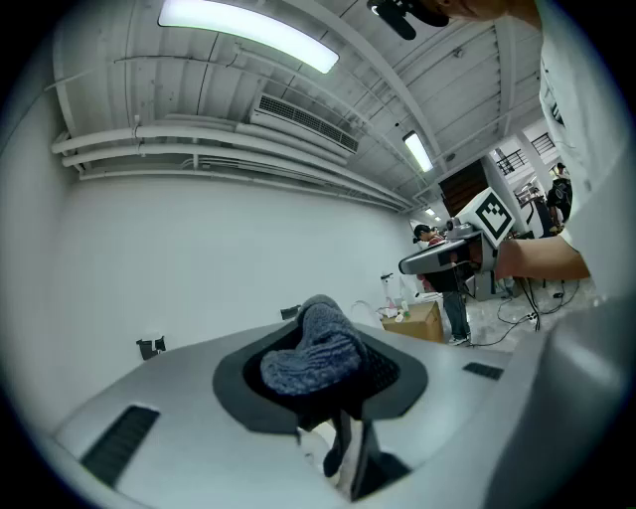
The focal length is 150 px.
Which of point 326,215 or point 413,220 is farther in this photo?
point 413,220

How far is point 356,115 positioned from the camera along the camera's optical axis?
1.31 metres

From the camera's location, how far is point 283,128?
113.4 cm

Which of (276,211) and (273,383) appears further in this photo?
(276,211)

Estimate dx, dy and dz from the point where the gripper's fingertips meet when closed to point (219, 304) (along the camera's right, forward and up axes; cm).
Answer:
(-75.9, 88.0, -34.2)

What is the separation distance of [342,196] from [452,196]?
11.449ft

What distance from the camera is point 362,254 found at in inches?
88.22

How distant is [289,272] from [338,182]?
1413mm

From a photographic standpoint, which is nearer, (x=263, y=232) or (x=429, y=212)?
(x=263, y=232)

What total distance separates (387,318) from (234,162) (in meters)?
2.36

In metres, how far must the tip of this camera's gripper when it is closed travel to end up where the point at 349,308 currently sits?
1.78

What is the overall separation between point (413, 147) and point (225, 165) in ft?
7.56

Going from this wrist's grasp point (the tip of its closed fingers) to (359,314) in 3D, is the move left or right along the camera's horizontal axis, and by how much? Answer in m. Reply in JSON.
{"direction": "right", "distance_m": 0.406}

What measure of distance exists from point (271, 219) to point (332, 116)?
1.34 m

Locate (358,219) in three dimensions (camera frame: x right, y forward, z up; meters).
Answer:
(0.708, 2.530, 0.591)

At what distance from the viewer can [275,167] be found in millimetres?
1528

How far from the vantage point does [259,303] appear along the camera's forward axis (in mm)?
1181

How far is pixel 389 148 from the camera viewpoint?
1.92m

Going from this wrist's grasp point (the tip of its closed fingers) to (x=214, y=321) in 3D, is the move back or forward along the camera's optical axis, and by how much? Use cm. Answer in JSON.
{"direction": "forward", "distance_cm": 81.7}

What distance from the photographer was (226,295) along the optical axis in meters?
1.04

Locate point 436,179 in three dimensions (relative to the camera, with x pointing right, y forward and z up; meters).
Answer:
(2.780, 2.747, 1.721)

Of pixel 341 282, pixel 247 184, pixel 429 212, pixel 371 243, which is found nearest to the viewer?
pixel 247 184

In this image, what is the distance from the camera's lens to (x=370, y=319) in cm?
142.9

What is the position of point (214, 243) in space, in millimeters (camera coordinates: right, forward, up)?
(-866, 1109, 83)

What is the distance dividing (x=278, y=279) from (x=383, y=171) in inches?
103.98

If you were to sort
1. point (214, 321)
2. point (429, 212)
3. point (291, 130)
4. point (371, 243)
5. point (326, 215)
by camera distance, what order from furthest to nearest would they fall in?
point (429, 212)
point (371, 243)
point (326, 215)
point (291, 130)
point (214, 321)

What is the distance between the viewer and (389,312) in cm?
160.4
